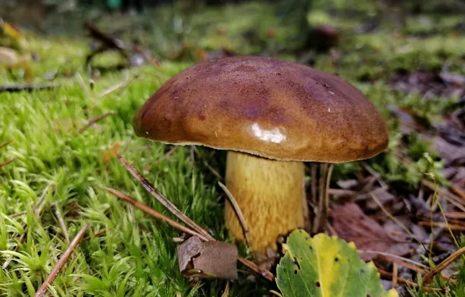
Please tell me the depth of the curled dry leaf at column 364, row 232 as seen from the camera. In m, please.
0.169
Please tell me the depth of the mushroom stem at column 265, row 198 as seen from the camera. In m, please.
0.158
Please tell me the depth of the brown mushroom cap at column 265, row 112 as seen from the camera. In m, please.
0.122
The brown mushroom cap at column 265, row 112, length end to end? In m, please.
0.068
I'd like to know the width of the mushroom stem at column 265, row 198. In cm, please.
2.9
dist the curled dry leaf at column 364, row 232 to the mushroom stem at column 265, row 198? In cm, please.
4.3
